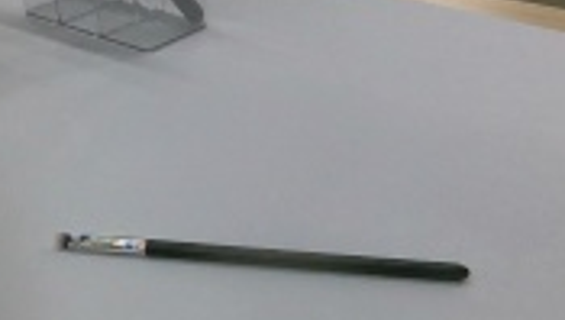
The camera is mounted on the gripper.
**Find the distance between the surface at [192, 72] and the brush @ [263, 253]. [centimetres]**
They're about 17.2 centimetres apart.

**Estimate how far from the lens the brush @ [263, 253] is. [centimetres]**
The depth is 25.4 centimetres.

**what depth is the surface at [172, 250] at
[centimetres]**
About 25.6 centimetres.

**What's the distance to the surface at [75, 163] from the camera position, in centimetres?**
Maybe 31.3 centimetres.

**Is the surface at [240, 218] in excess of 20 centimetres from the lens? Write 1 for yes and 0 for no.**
1

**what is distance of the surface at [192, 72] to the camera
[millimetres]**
It's about 397 millimetres away.

